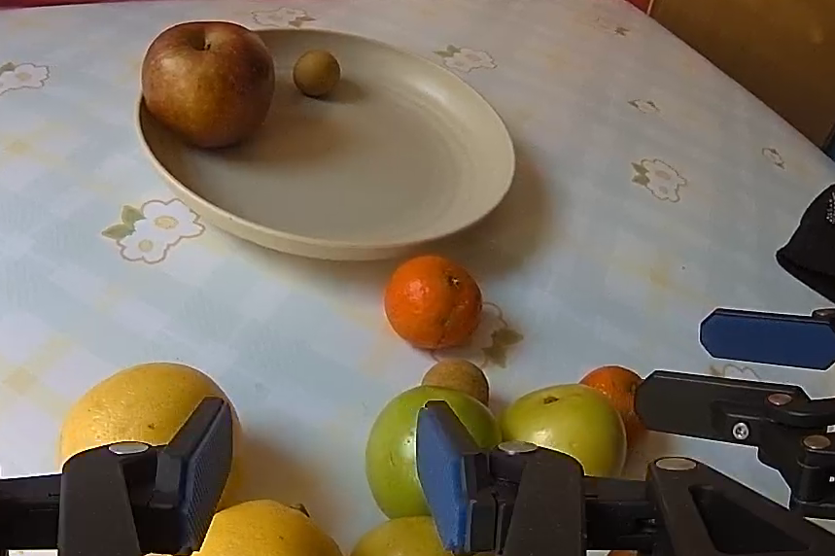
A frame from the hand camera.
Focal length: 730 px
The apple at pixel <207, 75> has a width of sixty-five millimetres.
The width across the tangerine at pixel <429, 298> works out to thirty-nine millimetres.
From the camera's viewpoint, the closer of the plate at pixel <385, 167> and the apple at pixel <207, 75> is the apple.
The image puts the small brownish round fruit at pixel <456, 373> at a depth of two hundred sixty-three millimetres.
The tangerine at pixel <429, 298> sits two hundred eighty-two millimetres from the camera.
